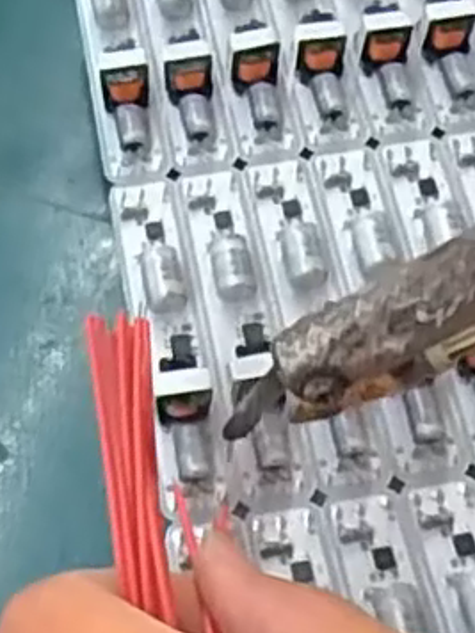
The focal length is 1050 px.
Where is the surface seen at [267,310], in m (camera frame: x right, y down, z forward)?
(0.006, -0.002, 0.220)

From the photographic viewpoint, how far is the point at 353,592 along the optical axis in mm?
195

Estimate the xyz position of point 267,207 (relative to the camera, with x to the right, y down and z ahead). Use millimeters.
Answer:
(6, -24, 229)

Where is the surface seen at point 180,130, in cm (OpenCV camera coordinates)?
(-1.3, -4.2, 23.6)

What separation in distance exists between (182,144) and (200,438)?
0.069m

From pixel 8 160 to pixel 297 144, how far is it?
70mm

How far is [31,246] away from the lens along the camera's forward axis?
23.5cm

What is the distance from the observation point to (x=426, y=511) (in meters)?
0.204

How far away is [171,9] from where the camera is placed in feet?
0.812

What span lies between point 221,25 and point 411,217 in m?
0.068

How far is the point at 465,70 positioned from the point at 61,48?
10.4cm

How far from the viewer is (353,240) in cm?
22.4

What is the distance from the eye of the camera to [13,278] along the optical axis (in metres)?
0.231

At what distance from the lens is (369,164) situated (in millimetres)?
235

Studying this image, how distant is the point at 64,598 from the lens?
145 millimetres

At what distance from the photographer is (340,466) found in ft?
0.681
